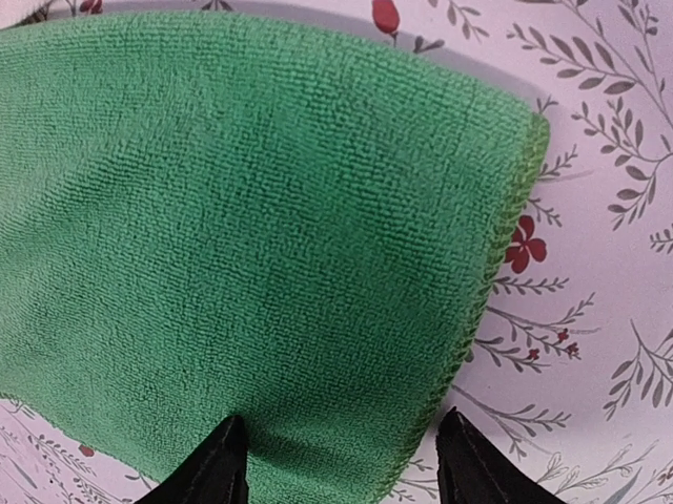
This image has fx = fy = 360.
Operator: Distance of the spot at (241, 372) from the lens, in inches? Reply in plain English.
Robot: Along the camera's viewing axis, the spot at (241, 372) is 3 in out.
Operator: Compared with the spot at (283, 441), is the spot at (379, 111) closer to the camera?
Robot: yep
Operator: 1.4 in — is the spot at (119, 243) closer than that to the camera?
Robot: nope
Operator: How far apart, point to point, are the spot at (241, 372) and the spot at (119, 243), in inches? Reply in plain English.
Robot: The segment joining the spot at (241, 372) and the spot at (119, 243) has a length of 2 in.
Operator: The spot at (283, 441) and the spot at (309, 275): distance, in inches? Reply in plain English.
Robot: A string stretched from the spot at (283, 441) to the spot at (309, 275) would measure 2 in.
